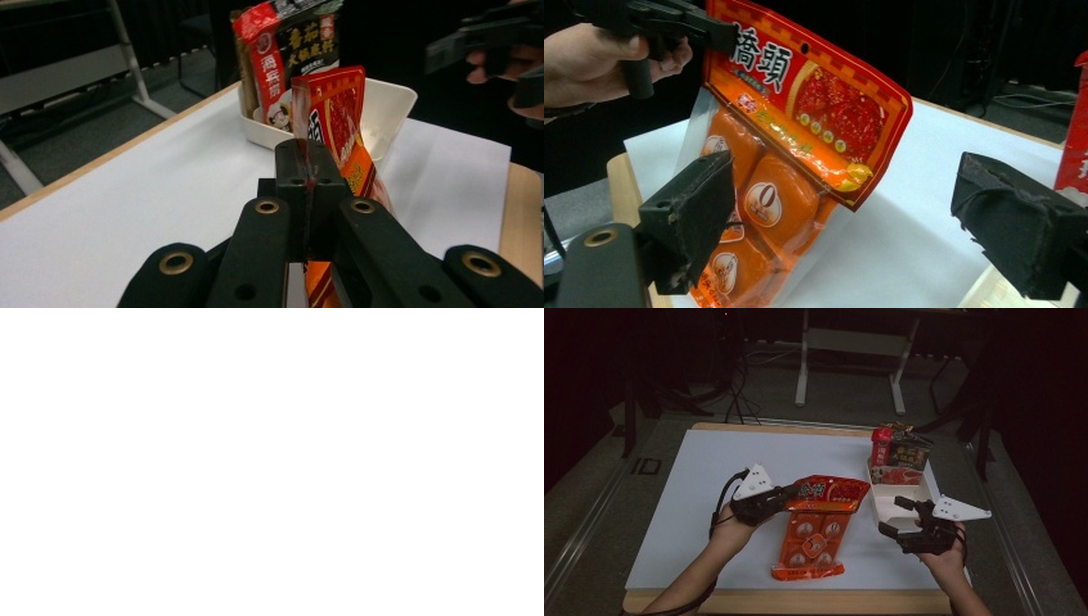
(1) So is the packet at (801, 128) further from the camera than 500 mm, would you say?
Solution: No.
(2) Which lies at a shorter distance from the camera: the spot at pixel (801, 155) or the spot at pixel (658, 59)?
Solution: The spot at pixel (801, 155).
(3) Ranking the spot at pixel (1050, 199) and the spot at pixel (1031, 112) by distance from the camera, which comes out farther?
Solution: The spot at pixel (1031, 112).
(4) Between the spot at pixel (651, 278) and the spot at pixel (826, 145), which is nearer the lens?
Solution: The spot at pixel (651, 278).
